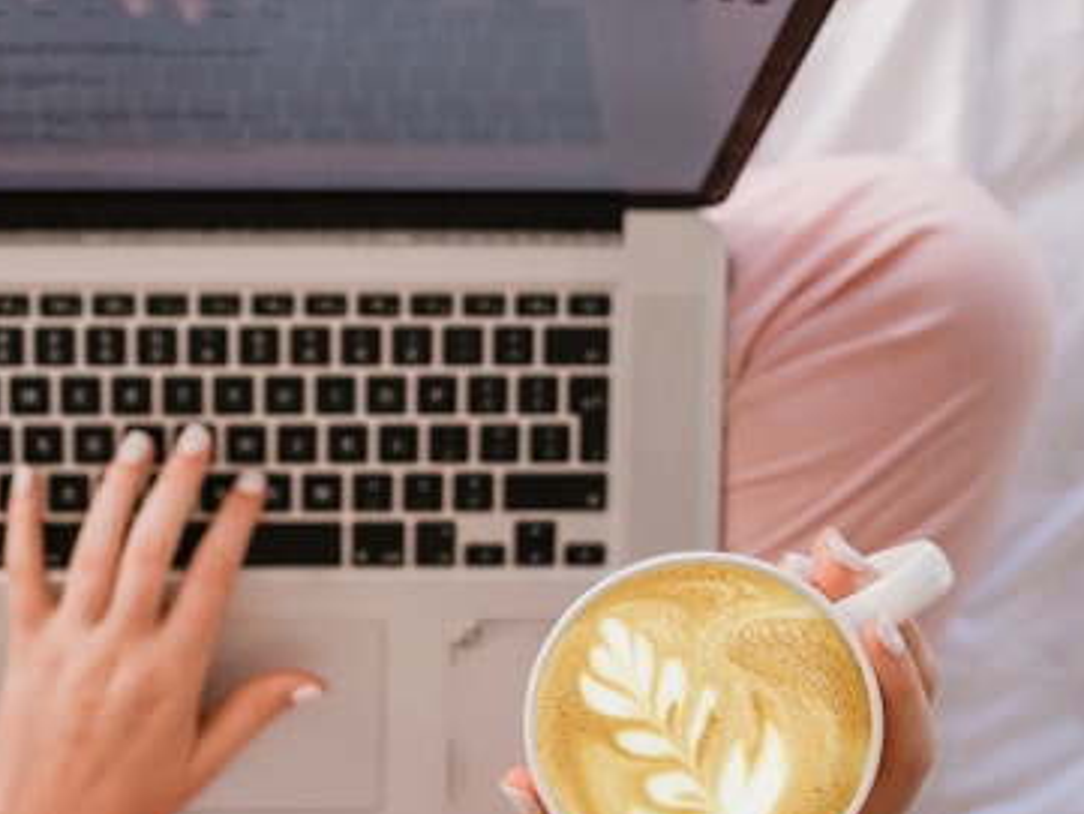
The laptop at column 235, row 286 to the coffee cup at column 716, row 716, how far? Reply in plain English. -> distance from the laptop at column 235, row 286 to the coffee cup at column 716, row 716 is roughly 0.277 m
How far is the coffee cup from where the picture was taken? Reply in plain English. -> Along the camera's viewing axis, the coffee cup is 0.839 m out.
